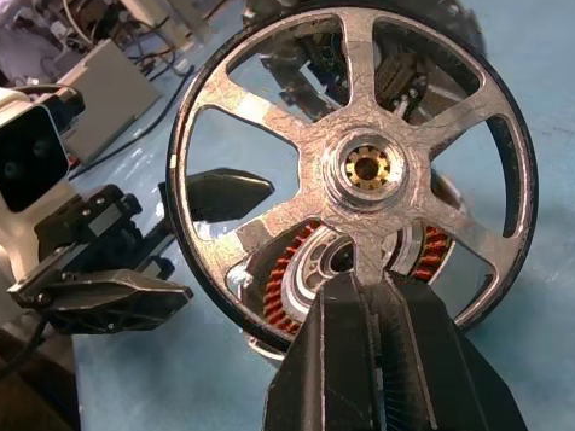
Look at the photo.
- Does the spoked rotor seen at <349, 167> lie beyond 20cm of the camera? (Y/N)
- N
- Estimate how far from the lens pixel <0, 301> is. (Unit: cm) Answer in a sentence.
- The z-distance from the camera to pixel <0, 301> is 27.3cm.
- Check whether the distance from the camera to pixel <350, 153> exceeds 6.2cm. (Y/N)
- Y
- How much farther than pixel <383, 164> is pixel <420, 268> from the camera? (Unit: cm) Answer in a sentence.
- The depth of pixel <420, 268> minus the depth of pixel <383, 164> comes out to 4.7cm.
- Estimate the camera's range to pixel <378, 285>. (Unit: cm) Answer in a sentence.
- Pixel <378, 285> appears at a camera distance of 9.4cm.
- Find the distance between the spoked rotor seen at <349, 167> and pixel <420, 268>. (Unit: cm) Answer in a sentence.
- Going straight from the spoked rotor seen at <349, 167> to pixel <420, 268> covers 6.1cm.
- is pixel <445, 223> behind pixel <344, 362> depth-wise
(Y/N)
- Y
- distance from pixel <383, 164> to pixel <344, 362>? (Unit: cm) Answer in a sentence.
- Taking depth into account, pixel <383, 164> and pixel <344, 362> are 4.8cm apart.
